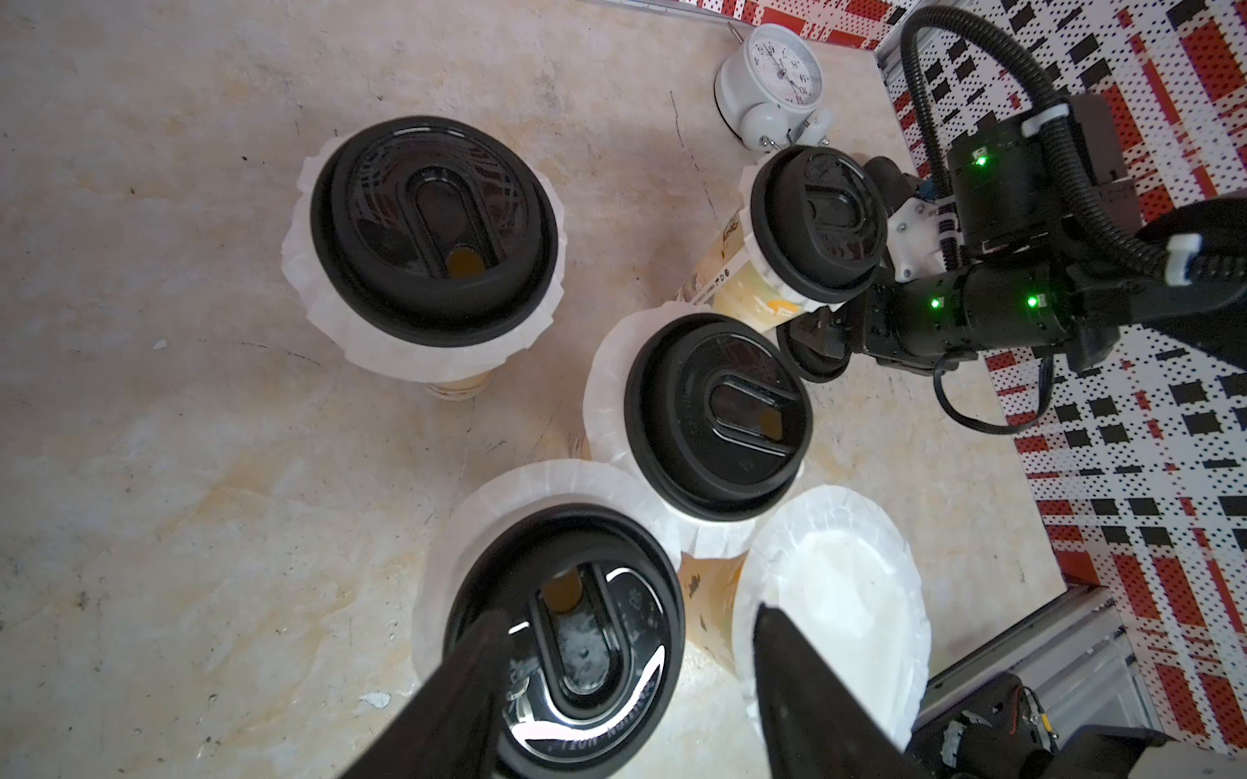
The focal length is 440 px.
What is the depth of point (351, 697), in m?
0.267
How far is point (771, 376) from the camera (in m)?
0.195
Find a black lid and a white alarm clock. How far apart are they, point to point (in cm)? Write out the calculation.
Black lid: at (435, 234), depth ≈ 16.1 cm
White alarm clock: at (768, 82), depth ≈ 46.6 cm
Difference across the image ≈ 33.1 cm
Depth difference = 46.6 − 16.1 = 30.5 cm
Straight-line distance = √(difference across the image² + depth difference²) = √(33.1² + 30.5²) = 45.0 cm
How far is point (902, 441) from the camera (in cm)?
47.7
